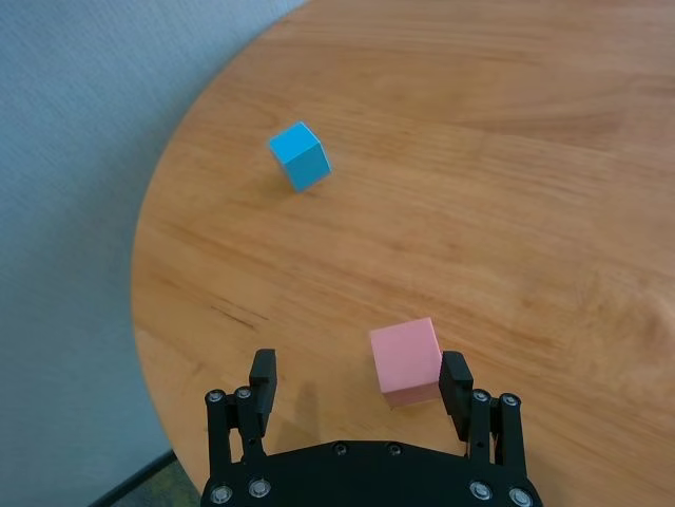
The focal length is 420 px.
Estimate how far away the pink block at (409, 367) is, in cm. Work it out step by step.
Physical size ≈ 3.9 cm
Edges: (400, 324), (417, 402)
Size in pixels = √((417 - 400)² + (402 - 324)²) = 80 px
Distance = focal length · physical size / size in pixels = 420 · 3.9 / 80 = 20.5 cm
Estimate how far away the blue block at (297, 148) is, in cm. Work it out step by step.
Physical size ≈ 4.2 cm
Edges: (286, 130), (317, 181)
Size in pixels = √((317 - 286)² + (181 - 130)²) = 60 px
Distance = focal length · physical size / size in pixels = 420 · 4.2 / 60 = 29.4 cm
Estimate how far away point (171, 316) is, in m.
0.273
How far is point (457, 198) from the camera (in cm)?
26.4
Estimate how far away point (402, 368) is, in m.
0.189
